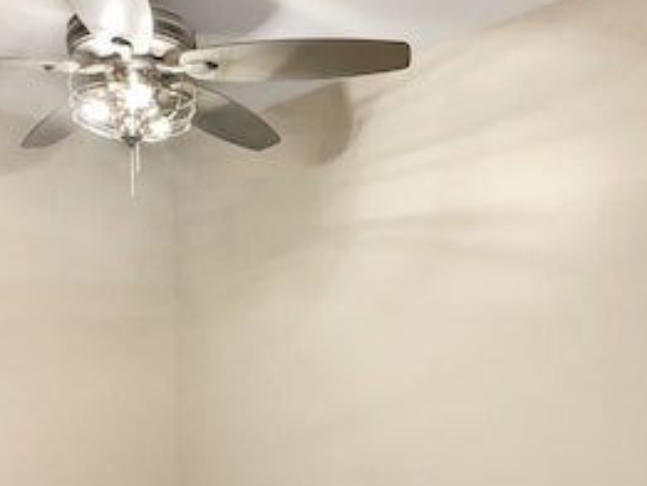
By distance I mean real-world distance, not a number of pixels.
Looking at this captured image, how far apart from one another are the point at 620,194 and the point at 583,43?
0.44 meters

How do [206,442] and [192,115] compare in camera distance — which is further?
[206,442]

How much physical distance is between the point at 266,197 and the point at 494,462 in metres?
1.38

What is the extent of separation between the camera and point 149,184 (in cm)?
313

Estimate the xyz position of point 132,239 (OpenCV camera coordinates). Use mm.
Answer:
(-957, -11, 3021)

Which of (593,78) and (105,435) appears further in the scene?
(105,435)

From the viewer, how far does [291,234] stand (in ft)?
8.65

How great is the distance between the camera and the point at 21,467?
8.20 feet

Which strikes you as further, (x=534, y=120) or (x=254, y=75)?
(x=534, y=120)

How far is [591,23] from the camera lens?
196cm

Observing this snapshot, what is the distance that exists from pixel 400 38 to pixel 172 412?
80.2 inches

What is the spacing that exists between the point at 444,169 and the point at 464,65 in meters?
0.33

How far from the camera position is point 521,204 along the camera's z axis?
2.02m

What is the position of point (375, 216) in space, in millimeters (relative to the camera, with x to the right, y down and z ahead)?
(164, -81, 2369)

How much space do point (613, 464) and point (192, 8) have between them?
5.67 feet

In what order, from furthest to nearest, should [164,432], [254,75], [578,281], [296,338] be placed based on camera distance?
1. [164,432]
2. [296,338]
3. [578,281]
4. [254,75]

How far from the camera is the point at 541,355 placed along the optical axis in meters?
1.94

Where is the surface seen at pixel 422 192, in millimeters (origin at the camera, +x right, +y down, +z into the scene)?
(310, -158, 2251)

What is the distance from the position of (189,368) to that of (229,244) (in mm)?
678

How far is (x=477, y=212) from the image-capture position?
2111 millimetres

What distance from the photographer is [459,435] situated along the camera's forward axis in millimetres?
2077

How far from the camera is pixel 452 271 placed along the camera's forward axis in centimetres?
215

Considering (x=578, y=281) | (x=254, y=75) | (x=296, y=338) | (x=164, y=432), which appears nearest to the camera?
(x=254, y=75)
